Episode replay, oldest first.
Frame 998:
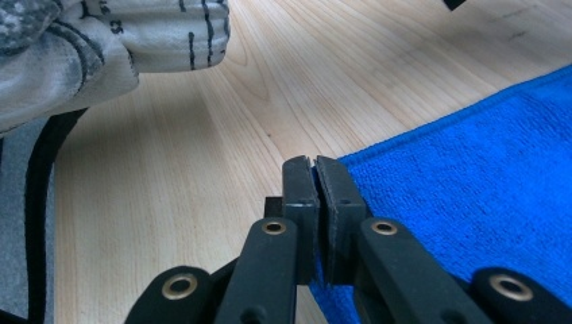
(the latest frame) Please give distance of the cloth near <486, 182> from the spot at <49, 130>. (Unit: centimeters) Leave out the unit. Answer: 23.6
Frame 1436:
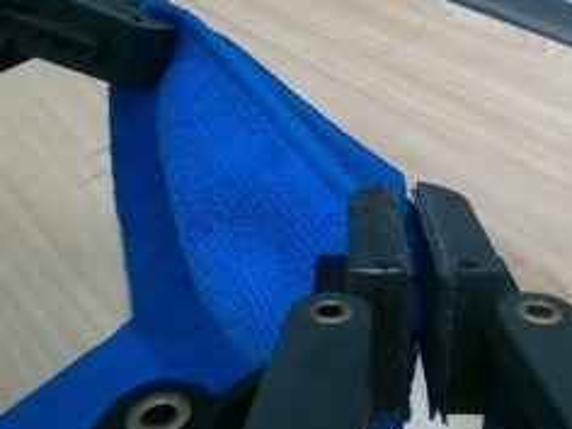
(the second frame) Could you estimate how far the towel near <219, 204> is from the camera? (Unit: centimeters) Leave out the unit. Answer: 13.8
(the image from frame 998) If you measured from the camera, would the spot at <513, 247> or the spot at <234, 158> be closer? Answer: spot at <513, 247>
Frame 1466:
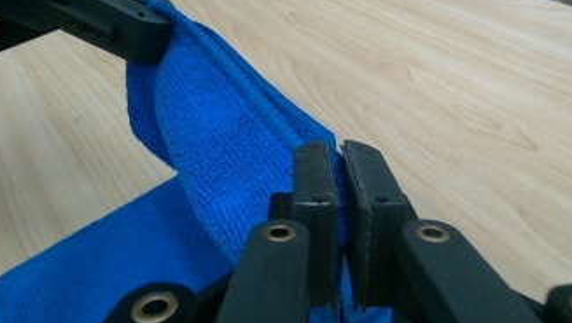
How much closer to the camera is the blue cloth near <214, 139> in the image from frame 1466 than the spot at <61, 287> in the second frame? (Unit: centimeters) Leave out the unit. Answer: 14.1
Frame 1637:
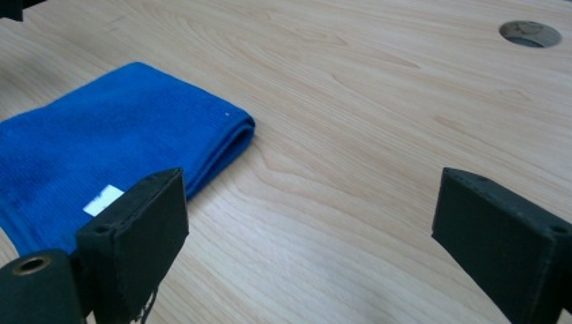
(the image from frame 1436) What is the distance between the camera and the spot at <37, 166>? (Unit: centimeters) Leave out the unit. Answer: 35.0
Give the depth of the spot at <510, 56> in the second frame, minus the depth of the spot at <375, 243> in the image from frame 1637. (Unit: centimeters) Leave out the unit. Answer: 19.3
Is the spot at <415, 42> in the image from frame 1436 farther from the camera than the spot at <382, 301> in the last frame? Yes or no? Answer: yes
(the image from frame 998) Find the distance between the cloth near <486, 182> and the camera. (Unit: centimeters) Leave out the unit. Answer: 13.8
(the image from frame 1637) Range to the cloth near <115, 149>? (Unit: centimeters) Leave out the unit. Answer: 20.1
